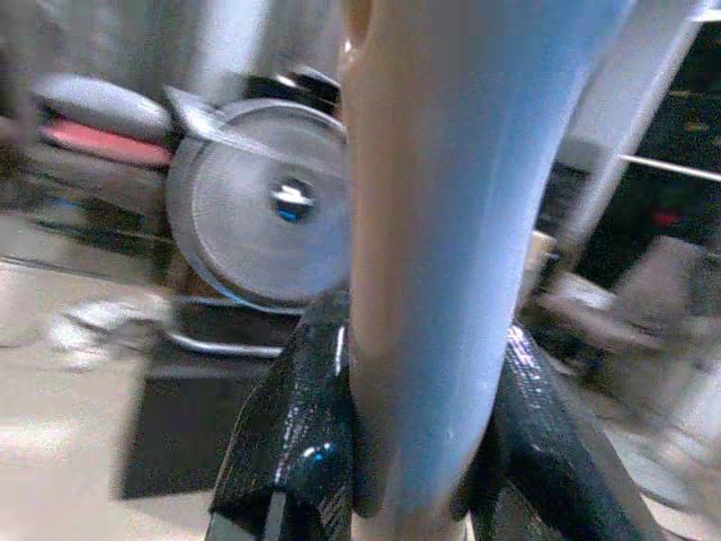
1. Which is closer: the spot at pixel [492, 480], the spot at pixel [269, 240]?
the spot at pixel [492, 480]
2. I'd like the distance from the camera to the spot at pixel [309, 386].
2.4 in
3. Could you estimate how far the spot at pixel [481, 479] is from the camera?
2.5 in
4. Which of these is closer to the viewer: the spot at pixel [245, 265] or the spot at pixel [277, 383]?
the spot at pixel [277, 383]
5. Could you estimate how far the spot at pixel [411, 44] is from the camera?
1.8 in
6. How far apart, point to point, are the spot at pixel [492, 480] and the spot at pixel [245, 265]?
33.3 in
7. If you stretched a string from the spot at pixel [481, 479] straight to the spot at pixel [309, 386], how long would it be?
1.1 in
